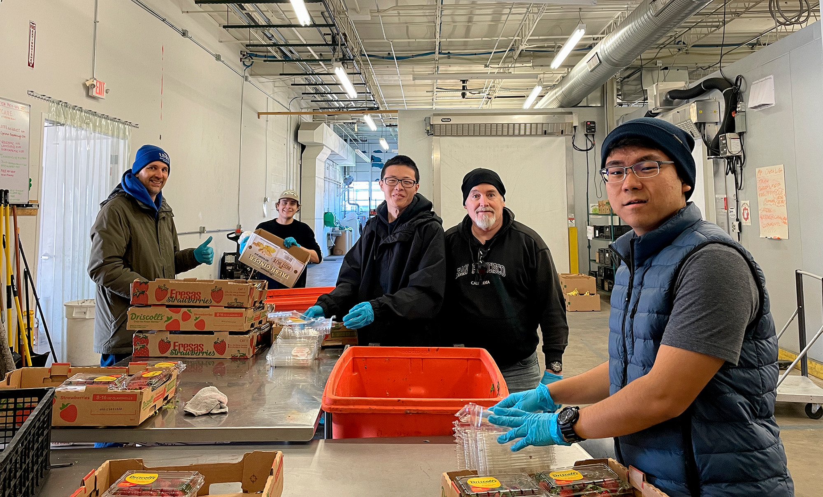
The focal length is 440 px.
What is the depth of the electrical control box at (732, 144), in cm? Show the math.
Endpoints: (730, 132), (730, 156)
Actual span ≈ 24.9 cm
Apparent span = 156 - 132 = 24 px
Depth = focal length * actual span / apparent span = 440 * 24.9 / 24 = 456.5 cm
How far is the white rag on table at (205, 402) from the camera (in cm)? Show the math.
Endpoints: (184, 406), (227, 401)
Actual span ≈ 14.3 cm
Apparent span = sqrt((227 - 184)^2 + (406 - 401)^2) = 43 px
Depth = focal length * actual span / apparent span = 440 * 14.3 / 43 = 146.3 cm
